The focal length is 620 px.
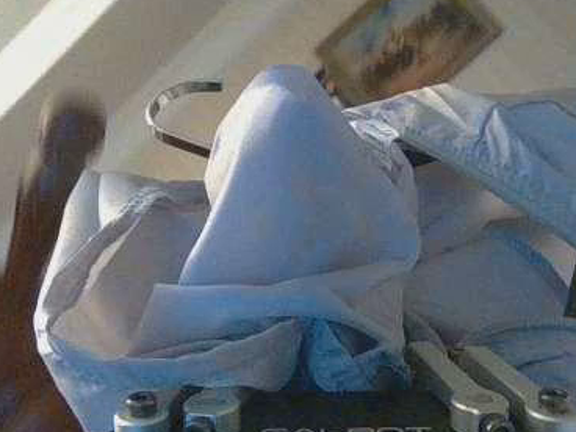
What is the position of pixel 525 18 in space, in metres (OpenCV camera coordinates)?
(1.175, -0.982, 3.006)

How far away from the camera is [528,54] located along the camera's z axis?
300.4 cm

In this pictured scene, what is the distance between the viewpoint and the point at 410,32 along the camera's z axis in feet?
10.102

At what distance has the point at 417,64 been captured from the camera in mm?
3082

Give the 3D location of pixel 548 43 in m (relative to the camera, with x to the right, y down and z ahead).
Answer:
(1.283, -0.852, 2.990)

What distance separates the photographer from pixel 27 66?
2354 millimetres

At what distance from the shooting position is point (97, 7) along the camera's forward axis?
231.6cm

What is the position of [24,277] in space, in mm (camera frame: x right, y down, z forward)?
(-137, 32, 322)

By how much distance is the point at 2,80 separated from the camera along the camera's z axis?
7.755 ft

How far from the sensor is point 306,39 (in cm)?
314.1

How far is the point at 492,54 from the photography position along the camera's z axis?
3.031 m

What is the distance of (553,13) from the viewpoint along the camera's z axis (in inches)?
117.57
